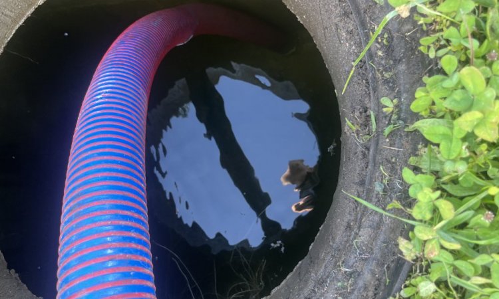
depth of the grass blade located at [381, 210] = 24 inches
the grass blade located at [381, 210] estimated length = 4 inches
